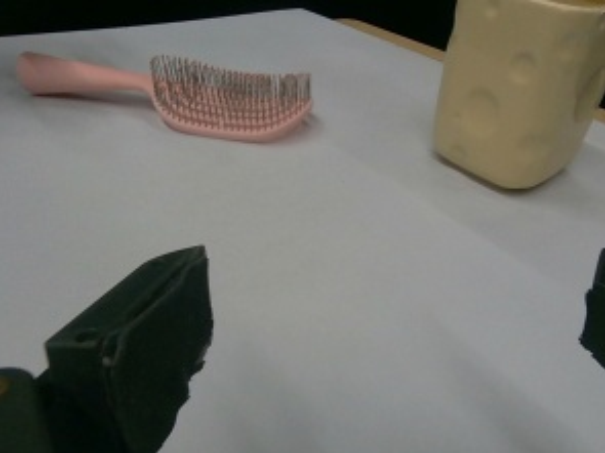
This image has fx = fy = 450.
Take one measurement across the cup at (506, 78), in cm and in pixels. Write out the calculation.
Physical size ≈ 9.9 cm
Edges: (443, 64), (599, 100)
Apparent size = √((599 − 443)² + (100 − 64)²) = 160 px
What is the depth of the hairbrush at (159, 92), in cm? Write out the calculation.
Physical size ≈ 22.2 cm
Edges: (18, 73), (308, 112)
Apparent size = √((308 − 18)² + (112 − 73)²) = 293 px
Distance from the camera = focal length × physical size ÷ apparent size = 450 × 22.2 ÷ 293 = 34.1 cm
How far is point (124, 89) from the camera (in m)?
0.339
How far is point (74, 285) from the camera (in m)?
0.200
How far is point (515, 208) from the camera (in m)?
0.280
